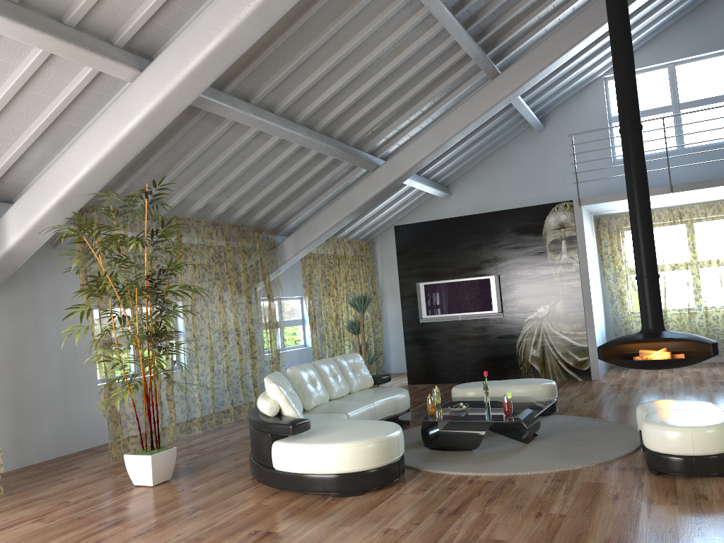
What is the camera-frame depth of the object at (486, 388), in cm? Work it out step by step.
Opposite edges: (484, 370), (487, 406)
Physical span across the line of sight ~ 33.1 cm
Span in the image = sqrt((487 - 484)**2 + (406 - 370)**2) = 36 px
Focal length ~ 630 px
Distance = focal length * physical span / span in the image = 630 * 33.1 / 36 = 579.2 cm
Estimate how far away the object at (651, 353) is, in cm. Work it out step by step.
Opposite edges: (639, 355), (671, 353)
Physical span across the line of sight ~ 34.5 cm
Span in the image = sqrt((671 - 639)**2 + (355 - 353)**2) = 32 px
Distance = focal length * physical span / span in the image = 630 * 34.5 / 32 = 679.2 cm
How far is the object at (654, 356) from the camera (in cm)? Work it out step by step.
Opposite edges: (641, 357), (671, 356)
Physical span across the line of sight ~ 31.6 cm
Span in the image = sqrt((671 - 641)**2 + (357 - 356)**2) = 30 px
Distance = focal length * physical span / span in the image = 630 * 31.6 / 30 = 663.6 cm
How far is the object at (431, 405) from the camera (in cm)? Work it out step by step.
Opposite edges: (430, 394), (431, 416)
Physical span across the line of sight ~ 19.3 cm
Span in the image = sqrt((431 - 430)**2 + (416 - 394)**2) = 22 px
Distance = focal length * physical span / span in the image = 630 * 19.3 / 22 = 552.7 cm
